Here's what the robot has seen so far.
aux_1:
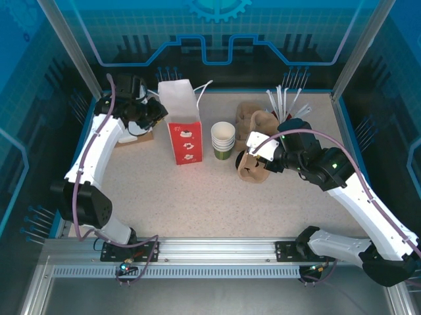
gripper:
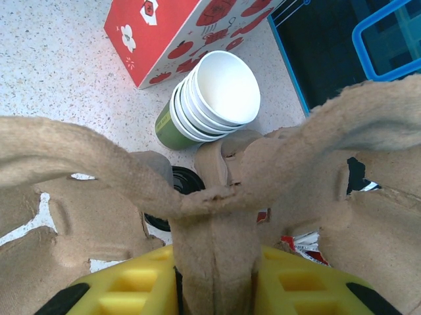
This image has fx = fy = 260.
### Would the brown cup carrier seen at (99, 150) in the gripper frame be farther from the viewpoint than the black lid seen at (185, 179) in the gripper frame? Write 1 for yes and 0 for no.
0

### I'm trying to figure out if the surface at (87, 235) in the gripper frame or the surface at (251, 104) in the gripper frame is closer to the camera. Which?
That's the surface at (87, 235) in the gripper frame.

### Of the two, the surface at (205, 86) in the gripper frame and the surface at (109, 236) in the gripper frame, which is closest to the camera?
Pretty sure it's the surface at (109, 236) in the gripper frame.

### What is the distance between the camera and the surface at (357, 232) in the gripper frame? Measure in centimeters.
It's roughly 10.8 centimetres from the lens.

